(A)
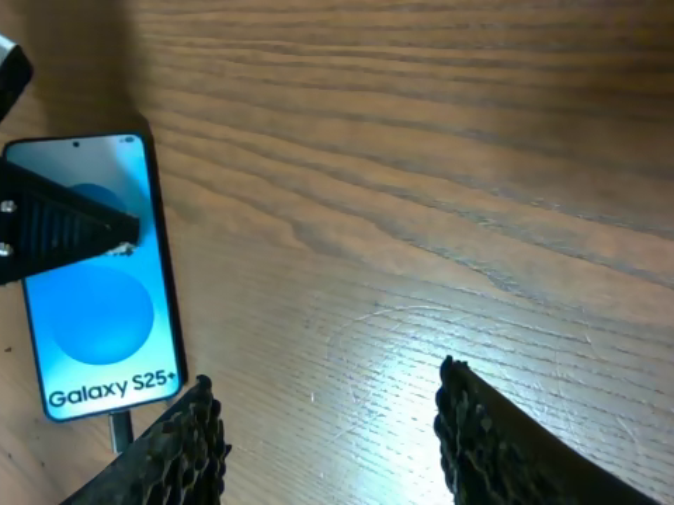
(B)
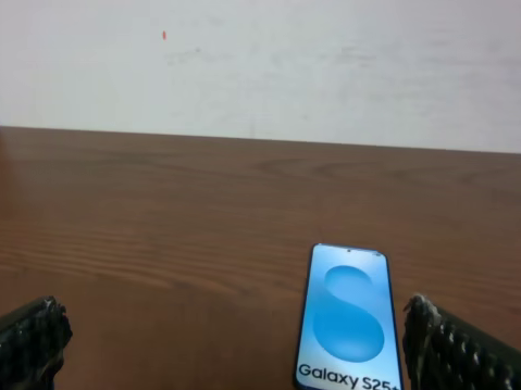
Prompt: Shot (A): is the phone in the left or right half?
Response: Left.

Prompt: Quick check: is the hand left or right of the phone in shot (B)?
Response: Left.

